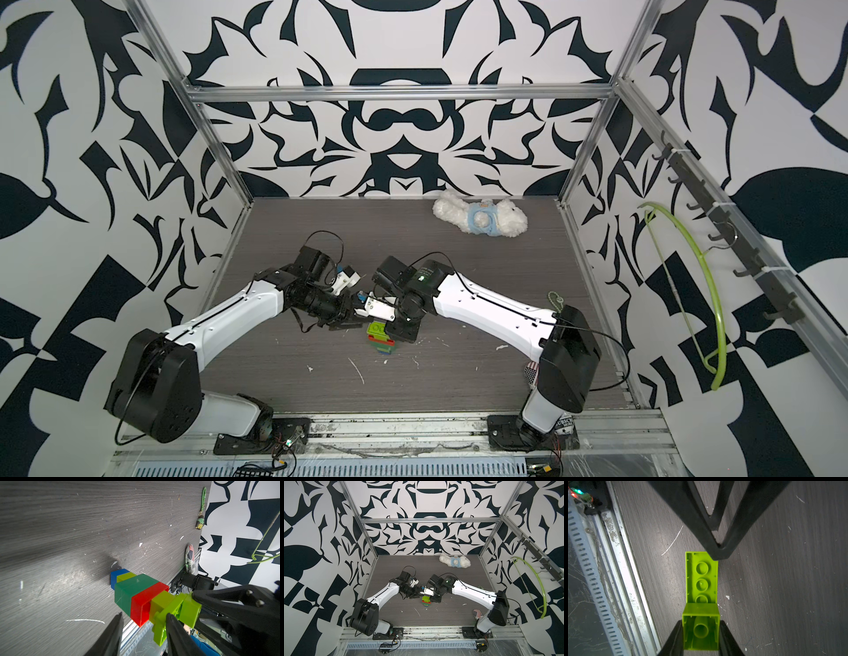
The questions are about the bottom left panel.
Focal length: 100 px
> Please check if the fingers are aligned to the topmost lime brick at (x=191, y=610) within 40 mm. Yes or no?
No
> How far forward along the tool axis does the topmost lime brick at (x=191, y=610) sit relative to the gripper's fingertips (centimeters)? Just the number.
2.2
